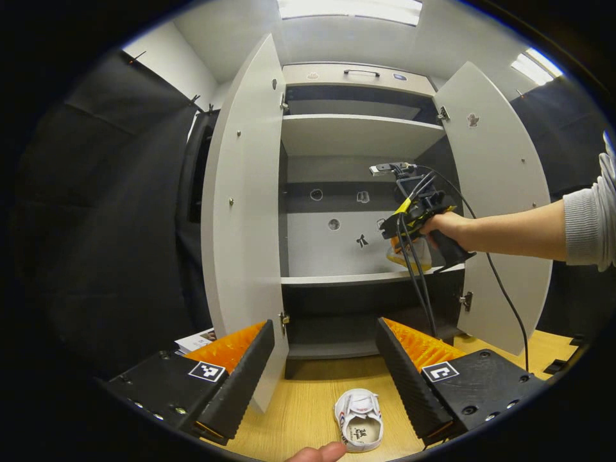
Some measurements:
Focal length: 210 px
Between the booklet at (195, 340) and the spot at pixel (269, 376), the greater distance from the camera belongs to the booklet at (195, 340).
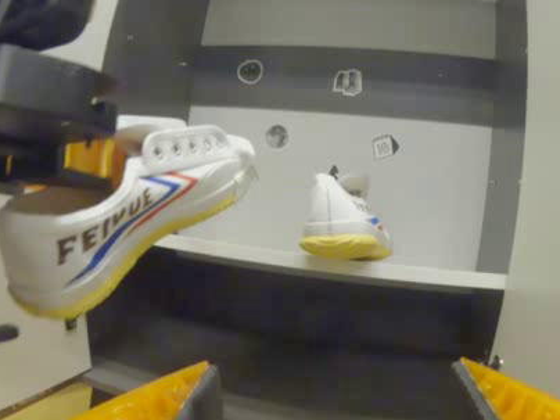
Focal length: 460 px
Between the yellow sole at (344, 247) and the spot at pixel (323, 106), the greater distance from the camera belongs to the spot at pixel (323, 106).
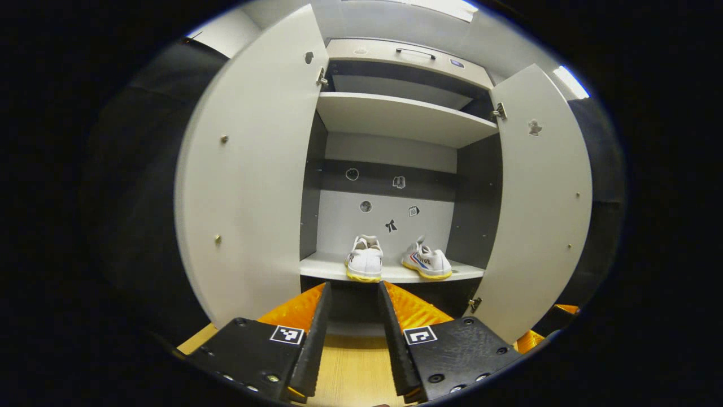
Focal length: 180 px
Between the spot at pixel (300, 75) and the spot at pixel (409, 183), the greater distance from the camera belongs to the spot at pixel (409, 183).
